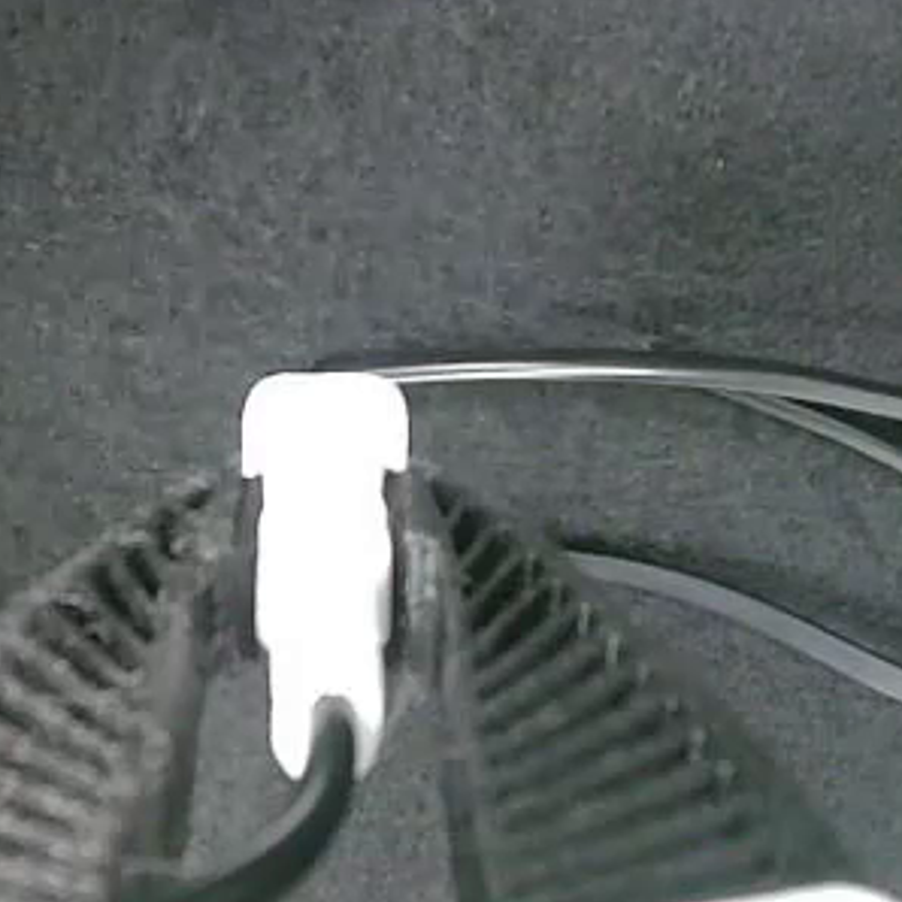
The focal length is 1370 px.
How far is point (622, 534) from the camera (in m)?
0.200
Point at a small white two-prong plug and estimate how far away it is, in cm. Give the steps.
Position in the image: (325, 570)
Opposite edges: (325, 373), (325, 697)
Apparent span = 697 - 373 = 324 px
True span ≈ 3.1 cm
Depth = focal length × true span / apparent span = 1370 × 3.1 / 324 = 13.1 cm
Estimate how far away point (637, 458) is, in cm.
19.6
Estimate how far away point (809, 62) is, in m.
0.179
